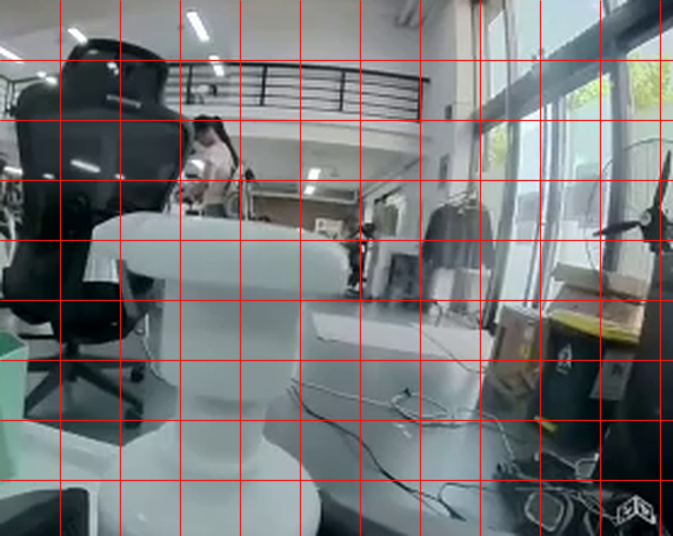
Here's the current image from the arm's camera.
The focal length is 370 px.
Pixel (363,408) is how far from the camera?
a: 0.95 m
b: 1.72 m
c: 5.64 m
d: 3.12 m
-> b
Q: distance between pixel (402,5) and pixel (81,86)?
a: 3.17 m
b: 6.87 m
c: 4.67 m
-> b
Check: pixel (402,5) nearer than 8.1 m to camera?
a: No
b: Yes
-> b
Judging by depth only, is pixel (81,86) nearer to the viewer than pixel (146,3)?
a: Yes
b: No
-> a
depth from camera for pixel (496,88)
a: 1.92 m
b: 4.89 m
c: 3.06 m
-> b
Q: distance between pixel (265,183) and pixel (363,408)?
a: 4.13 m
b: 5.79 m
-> b
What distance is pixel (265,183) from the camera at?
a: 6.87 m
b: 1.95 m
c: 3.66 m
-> a
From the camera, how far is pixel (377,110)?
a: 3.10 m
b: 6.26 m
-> b
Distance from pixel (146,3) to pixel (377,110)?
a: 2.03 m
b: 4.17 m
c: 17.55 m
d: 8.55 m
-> b
